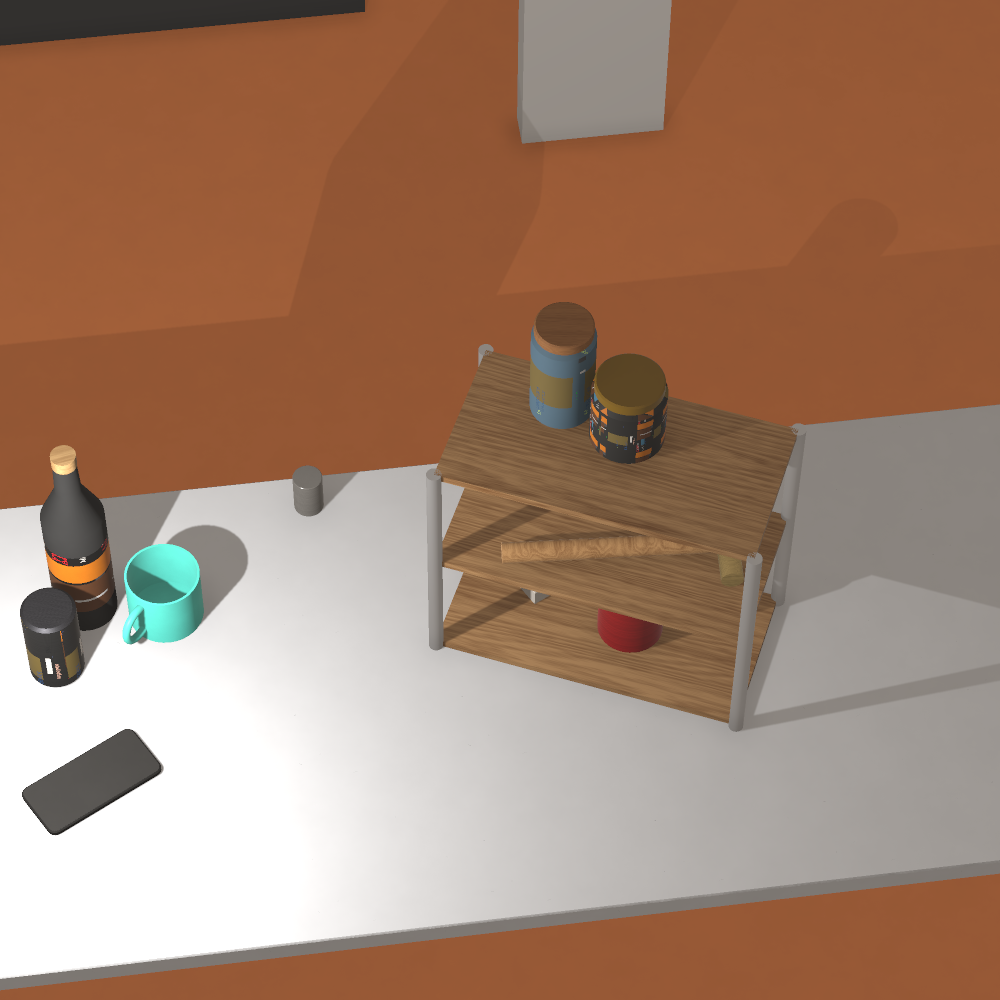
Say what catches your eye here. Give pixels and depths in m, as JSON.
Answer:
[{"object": "cylinder", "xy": [308, 490], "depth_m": 4.230}, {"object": "mug", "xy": [162, 594], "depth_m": 4.197}]

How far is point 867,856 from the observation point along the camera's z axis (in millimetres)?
3987

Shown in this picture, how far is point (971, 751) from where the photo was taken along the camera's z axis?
4074 mm

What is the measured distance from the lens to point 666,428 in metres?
3.927

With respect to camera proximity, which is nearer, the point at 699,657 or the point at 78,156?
the point at 699,657

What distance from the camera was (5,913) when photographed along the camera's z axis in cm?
393.4

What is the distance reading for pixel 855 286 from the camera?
5.649 meters

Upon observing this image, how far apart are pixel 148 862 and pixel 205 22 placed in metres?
2.364

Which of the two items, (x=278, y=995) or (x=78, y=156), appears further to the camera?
(x=78, y=156)

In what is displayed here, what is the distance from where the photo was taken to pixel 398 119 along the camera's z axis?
5864 mm

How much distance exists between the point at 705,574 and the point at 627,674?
0.189 metres

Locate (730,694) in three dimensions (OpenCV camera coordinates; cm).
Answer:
(27.6, 23.3, 410.8)

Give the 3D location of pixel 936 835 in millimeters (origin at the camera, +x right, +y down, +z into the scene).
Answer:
(509, 391, 4004)

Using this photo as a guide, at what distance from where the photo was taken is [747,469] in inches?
153.27

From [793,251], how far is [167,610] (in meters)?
1.897

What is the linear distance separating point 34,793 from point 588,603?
2.250 feet

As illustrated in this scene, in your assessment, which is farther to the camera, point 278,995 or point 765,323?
point 765,323

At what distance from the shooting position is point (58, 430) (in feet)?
17.912
